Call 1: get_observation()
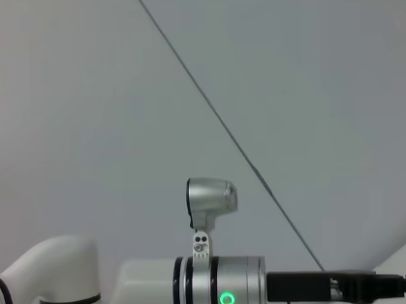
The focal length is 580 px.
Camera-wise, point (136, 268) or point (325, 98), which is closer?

It's point (136, 268).

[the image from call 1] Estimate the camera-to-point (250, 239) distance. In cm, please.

Close to 89 cm.

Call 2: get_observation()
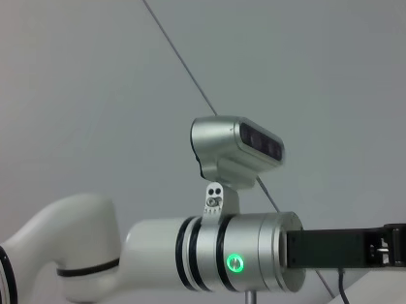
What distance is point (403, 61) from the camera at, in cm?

It's about 96 cm away.

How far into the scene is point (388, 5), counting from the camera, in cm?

Around 95 cm.

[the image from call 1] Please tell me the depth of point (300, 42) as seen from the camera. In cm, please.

92 cm or so.

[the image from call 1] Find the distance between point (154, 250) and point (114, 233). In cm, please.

approx 6 cm

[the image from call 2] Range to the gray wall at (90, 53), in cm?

About 86 cm.

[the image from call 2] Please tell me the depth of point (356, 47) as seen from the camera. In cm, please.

Its depth is about 94 cm.

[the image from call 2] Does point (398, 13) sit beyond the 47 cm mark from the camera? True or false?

True

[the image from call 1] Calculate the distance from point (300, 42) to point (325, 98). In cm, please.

The distance is about 10 cm.

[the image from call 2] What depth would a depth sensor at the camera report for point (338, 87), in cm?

93 cm, roughly.

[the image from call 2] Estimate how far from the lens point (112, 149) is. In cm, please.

The depth is 86 cm.

